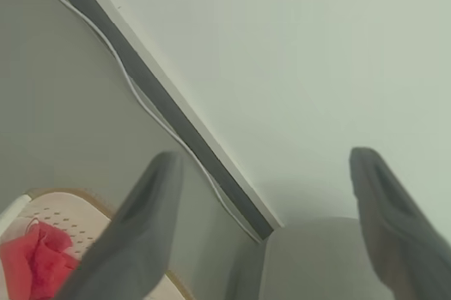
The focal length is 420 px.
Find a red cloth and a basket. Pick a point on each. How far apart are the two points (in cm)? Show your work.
Red cloth: pixel (39, 265), depth ≈ 44.6 cm
Basket: pixel (65, 207), depth ≈ 45.4 cm
Offset across the image ≈ 6.6 cm
Depth offset = 45.4 - 44.6 = 0.8 cm
Distance = √(offset across the image² + depth offset²) = √(6.6² + 0.8²) = 6.6 cm
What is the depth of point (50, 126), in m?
0.620
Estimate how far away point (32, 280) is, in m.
0.439
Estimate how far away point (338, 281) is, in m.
0.697
